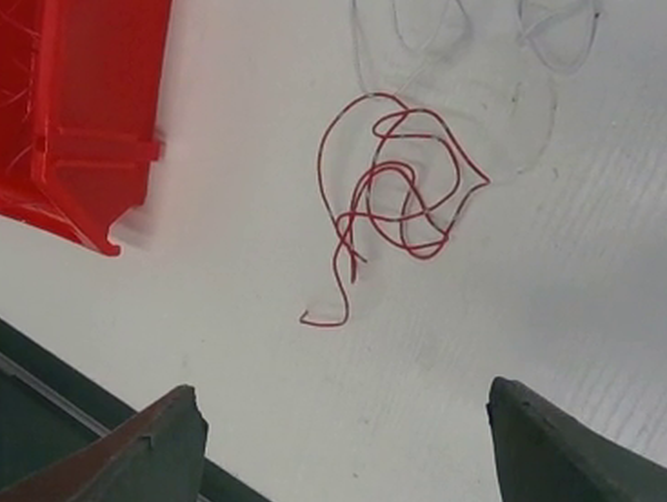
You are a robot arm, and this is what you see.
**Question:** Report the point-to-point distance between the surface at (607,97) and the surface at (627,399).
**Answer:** 11.9 centimetres

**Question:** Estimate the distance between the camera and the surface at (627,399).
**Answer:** 27.8 centimetres

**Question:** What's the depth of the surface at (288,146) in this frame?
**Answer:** 35.0 centimetres

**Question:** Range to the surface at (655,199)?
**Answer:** 27.0 centimetres

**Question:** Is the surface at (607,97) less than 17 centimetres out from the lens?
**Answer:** no

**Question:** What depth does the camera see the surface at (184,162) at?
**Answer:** 38.4 centimetres

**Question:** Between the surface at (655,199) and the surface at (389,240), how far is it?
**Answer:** 11.4 centimetres

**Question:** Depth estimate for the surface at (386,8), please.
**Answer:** 32.1 centimetres

